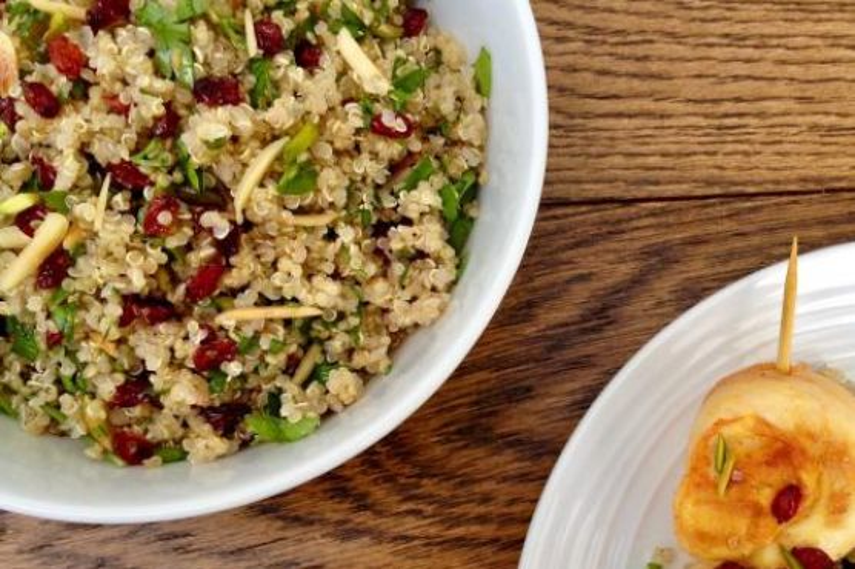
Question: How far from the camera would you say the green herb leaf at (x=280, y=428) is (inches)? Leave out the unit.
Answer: 16.8

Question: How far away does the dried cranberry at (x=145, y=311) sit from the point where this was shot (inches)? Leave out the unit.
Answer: 16.2

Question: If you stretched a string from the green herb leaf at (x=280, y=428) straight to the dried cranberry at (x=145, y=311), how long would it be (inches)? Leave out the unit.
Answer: 1.7

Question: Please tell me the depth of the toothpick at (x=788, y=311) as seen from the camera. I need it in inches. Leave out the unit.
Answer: 16.7

